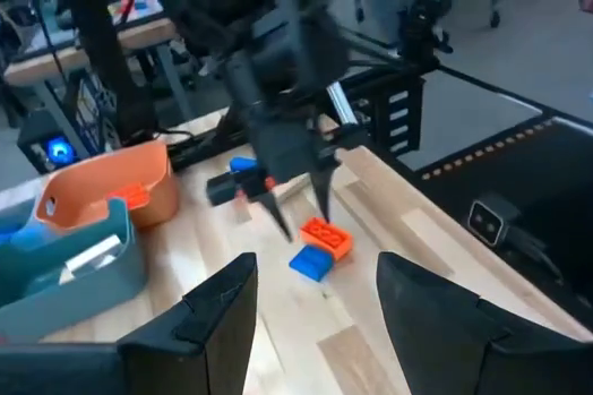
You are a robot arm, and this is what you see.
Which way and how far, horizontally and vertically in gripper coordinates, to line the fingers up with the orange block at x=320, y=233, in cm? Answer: To line the gripper up with the orange block at x=320, y=233 in its own frame, it should move 3.7 centimetres to the right and 14.0 centimetres down.
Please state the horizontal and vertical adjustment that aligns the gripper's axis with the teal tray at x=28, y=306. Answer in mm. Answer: The alignment correction needed for the teal tray at x=28, y=306 in the gripper's own frame is 305 millimetres to the left and 194 millimetres down.
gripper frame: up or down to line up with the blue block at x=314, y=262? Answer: In gripper coordinates, the vertical direction toward the blue block at x=314, y=262 is down.
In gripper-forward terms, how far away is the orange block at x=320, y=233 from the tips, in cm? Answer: 34.2 centimetres ahead.
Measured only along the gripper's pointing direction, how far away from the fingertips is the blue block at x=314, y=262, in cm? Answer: 30.5 centimetres along the approach axis.
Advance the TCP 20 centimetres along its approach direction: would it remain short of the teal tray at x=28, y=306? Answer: Yes
